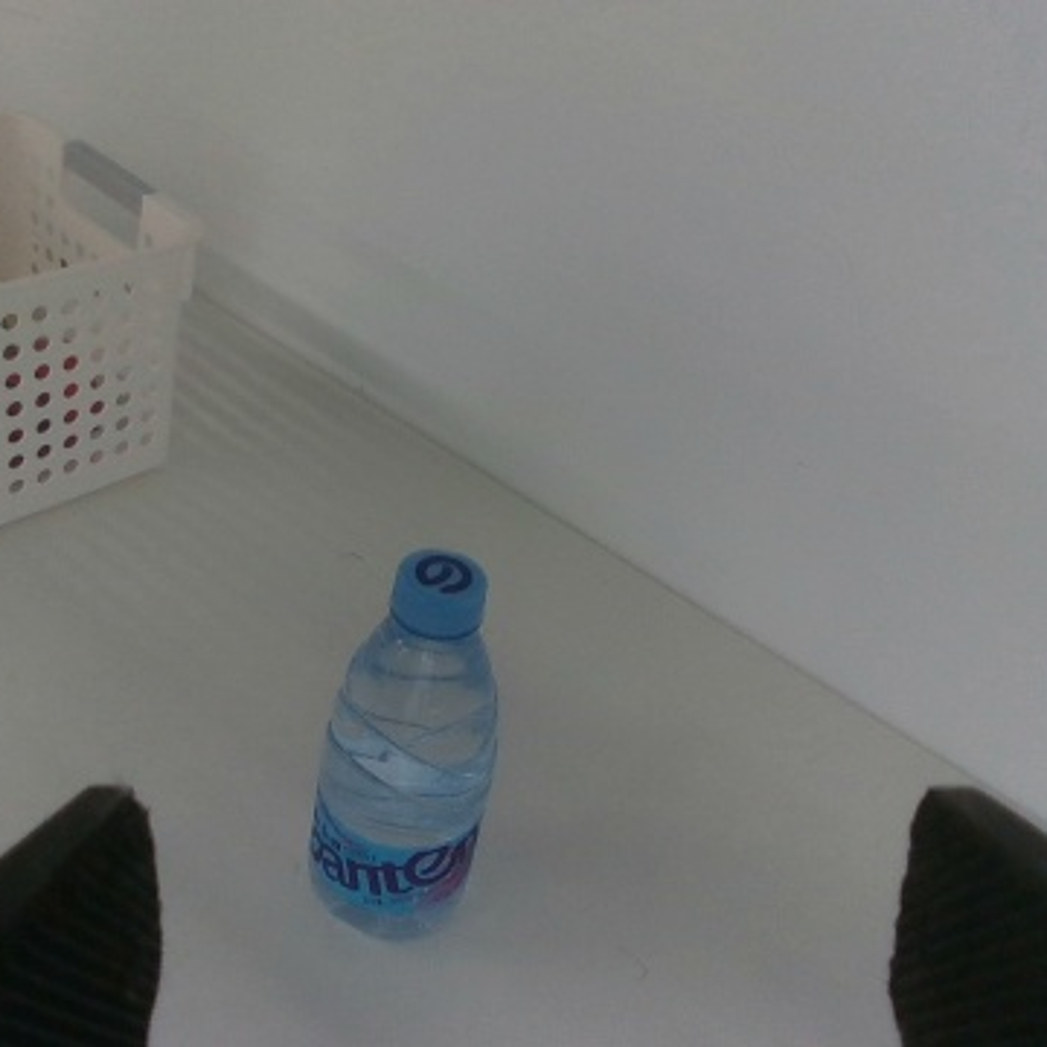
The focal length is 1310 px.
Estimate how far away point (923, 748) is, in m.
0.66
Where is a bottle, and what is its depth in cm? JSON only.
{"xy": [405, 769], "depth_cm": 45.0}
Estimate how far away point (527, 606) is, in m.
0.70
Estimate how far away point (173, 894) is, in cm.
53.0
